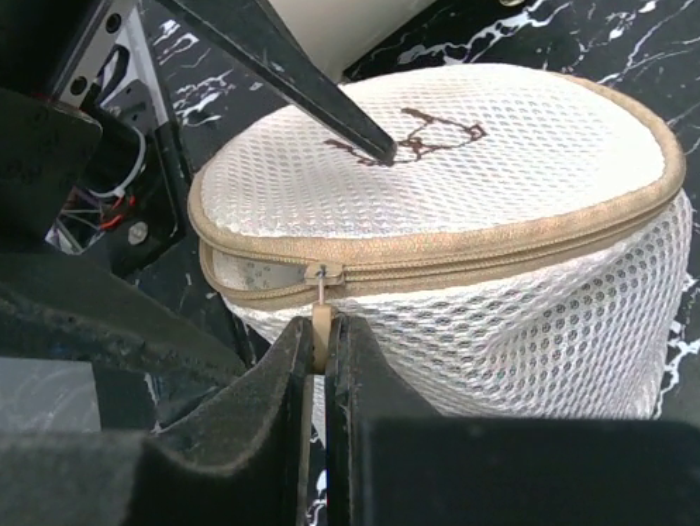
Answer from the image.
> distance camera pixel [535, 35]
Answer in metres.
0.366 m.
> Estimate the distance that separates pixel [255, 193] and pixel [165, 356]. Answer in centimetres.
5.2 cm.
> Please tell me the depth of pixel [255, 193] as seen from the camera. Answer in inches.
6.8 in.
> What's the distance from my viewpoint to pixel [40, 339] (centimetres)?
13.4 cm.
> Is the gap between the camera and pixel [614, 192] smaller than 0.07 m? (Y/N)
N.
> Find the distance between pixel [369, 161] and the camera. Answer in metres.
0.179 m.
